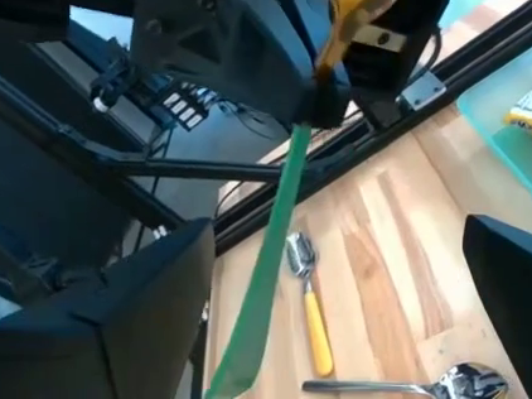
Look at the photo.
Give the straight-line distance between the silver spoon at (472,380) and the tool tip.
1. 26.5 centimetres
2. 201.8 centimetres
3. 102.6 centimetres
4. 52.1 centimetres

1. 26.5 centimetres

